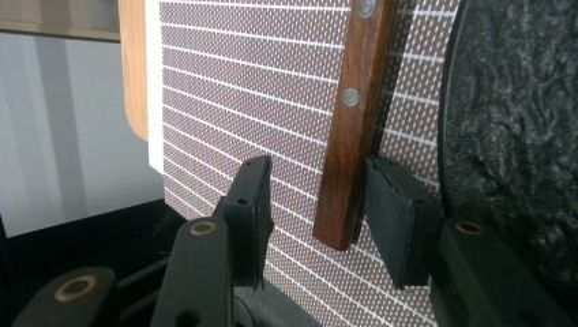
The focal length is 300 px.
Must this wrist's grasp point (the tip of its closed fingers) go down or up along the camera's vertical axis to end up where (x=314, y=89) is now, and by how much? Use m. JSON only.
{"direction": "up", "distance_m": 0.037}

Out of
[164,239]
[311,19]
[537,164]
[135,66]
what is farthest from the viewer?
[164,239]

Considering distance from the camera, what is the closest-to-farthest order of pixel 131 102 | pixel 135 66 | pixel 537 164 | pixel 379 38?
pixel 537 164, pixel 379 38, pixel 135 66, pixel 131 102

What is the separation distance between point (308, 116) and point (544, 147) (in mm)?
80

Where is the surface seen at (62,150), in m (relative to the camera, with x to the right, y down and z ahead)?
(-0.783, -0.043, 1.013)

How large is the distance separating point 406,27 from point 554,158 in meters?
0.06

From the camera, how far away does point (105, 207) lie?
1.16 meters

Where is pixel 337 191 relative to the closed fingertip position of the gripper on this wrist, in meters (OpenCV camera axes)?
(0.008, 0.004, 0.001)

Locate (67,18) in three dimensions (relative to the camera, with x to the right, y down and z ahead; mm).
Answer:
(-723, -474, 959)

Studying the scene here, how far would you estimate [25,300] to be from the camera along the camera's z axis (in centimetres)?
78.7

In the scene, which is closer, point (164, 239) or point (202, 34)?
point (202, 34)

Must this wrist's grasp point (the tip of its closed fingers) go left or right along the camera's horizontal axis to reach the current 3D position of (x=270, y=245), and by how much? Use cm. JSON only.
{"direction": "left", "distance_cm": 2.0}

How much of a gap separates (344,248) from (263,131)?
0.07 m

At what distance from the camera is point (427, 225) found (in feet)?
0.23

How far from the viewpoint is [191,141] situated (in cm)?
18.8

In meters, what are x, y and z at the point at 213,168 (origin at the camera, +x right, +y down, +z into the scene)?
(-0.045, 0.003, 0.178)

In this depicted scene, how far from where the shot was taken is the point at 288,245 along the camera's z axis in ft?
0.49

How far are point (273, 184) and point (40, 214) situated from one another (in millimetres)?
1239

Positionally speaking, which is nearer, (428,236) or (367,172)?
(428,236)

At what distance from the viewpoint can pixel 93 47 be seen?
3.361ft

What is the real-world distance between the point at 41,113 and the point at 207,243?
1.20 m

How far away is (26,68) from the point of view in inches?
35.56

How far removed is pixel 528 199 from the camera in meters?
0.06

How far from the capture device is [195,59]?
0.551 ft

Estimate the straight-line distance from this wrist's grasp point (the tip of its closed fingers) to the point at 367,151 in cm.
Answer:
2.2

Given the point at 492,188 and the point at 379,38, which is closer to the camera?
the point at 492,188

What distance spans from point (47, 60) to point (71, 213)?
53.8cm
